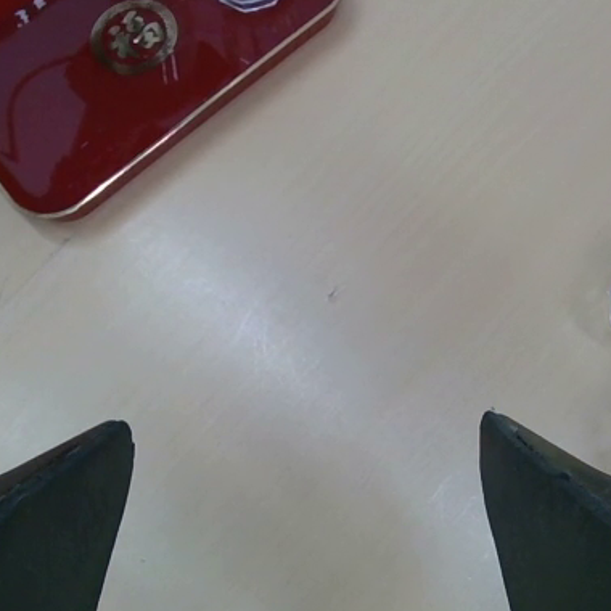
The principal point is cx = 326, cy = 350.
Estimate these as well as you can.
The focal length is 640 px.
(1) x, y, z in centimeters of the gold emblem relative to the camera (x right, y up, z backward)?
Solution: (-11.8, 19.7, -39.1)
